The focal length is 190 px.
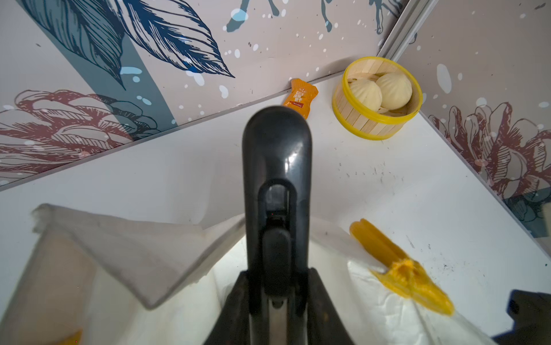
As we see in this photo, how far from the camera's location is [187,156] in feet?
1.20

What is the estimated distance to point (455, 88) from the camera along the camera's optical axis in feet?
1.44

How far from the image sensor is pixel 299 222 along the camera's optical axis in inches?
3.03

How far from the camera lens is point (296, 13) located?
0.36 metres

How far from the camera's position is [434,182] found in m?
0.39

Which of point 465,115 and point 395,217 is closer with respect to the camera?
point 395,217

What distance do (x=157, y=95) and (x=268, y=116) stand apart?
1.206 ft

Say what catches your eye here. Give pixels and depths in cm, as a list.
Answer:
- yellow steamer basket (358,120): 38.8 cm

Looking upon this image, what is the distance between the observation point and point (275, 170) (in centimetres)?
7.1

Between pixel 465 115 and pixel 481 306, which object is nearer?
pixel 481 306

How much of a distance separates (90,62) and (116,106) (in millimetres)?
72

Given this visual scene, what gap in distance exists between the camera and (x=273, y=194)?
7.6 cm

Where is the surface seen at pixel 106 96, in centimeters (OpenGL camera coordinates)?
(-27.4, 11.1, -31.7)

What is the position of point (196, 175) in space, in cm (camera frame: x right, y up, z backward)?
(-14.1, -1.1, -35.2)

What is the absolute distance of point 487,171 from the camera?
439 millimetres

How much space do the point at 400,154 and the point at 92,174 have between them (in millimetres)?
587

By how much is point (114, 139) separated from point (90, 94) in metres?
0.09

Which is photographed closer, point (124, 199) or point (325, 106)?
point (124, 199)
